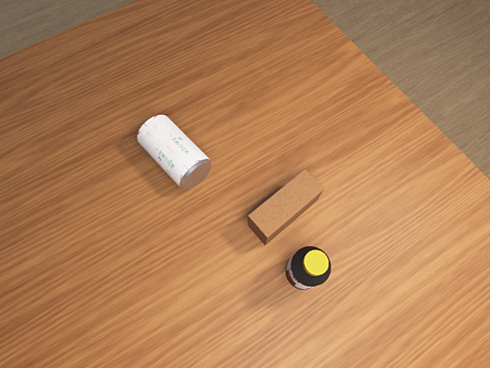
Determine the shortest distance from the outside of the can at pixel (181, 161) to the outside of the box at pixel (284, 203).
10.9 centimeters
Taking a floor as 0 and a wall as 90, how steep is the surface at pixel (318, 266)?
0 deg
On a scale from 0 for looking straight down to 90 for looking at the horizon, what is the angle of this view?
22 deg
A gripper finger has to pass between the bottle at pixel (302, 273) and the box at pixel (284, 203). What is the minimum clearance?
4.1 centimeters
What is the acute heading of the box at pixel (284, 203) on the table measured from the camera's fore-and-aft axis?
50 deg
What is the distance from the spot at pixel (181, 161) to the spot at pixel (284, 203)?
16.9 centimeters
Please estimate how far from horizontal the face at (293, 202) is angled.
0 deg
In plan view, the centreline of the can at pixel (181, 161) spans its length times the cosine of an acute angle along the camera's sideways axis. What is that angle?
47 deg
